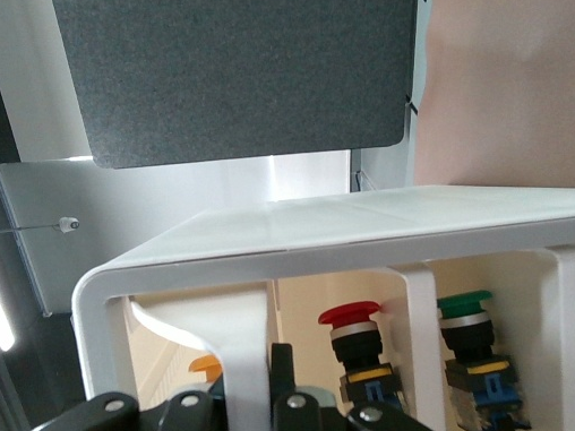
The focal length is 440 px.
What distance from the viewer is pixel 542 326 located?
20.9cm

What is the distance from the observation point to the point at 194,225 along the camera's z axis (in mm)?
312

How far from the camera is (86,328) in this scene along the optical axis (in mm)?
167

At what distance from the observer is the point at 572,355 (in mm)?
191

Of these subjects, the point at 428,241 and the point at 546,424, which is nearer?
the point at 428,241

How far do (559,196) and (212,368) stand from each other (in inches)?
8.66

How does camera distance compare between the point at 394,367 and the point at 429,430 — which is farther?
the point at 394,367

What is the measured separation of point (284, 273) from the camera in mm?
172

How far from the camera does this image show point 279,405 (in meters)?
0.117

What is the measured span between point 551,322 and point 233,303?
0.146 m

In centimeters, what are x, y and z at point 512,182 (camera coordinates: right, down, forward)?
(20.0, -2.9, 38.7)

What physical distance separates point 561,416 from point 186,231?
224 mm

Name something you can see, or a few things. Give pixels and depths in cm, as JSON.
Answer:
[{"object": "red push button", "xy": [354, 339], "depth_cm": 25.1}]

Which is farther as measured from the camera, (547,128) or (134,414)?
(547,128)

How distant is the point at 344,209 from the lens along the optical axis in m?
0.306

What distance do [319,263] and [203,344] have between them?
0.056 meters

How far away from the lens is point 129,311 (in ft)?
0.608

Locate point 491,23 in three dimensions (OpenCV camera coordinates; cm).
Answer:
(18.8, -17.7, 40.0)
